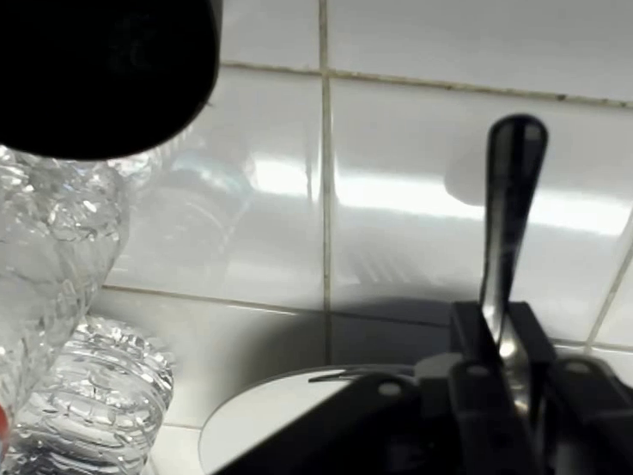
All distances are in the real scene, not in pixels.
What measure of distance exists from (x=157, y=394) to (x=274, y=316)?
70mm

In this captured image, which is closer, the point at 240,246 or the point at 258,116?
the point at 258,116

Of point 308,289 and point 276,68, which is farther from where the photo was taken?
point 308,289

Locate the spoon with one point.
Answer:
(511, 190)

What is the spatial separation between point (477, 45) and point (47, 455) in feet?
0.72

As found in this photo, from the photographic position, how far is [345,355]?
11.14 inches

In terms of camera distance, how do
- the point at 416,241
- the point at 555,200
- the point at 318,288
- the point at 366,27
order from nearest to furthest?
the point at 366,27
the point at 555,200
the point at 416,241
the point at 318,288

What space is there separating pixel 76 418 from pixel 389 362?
13.3 centimetres

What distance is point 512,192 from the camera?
138 mm

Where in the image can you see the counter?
(429, 5)

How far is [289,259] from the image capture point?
0.818 ft

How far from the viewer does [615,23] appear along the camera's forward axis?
0.16 meters

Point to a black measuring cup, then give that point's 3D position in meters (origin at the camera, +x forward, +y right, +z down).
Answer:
(84, 57), at (0.203, -0.070, -0.054)

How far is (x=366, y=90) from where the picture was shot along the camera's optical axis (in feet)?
0.63

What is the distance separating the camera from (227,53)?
0.20 metres

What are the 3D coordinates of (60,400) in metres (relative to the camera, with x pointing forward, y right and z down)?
(0.271, -0.105, 0.068)

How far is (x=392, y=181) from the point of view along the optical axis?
0.21 meters

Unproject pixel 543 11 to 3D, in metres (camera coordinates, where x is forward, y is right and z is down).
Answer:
(0.166, 0.061, -0.060)

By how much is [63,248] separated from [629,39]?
0.570 ft

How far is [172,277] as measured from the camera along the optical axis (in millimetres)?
269
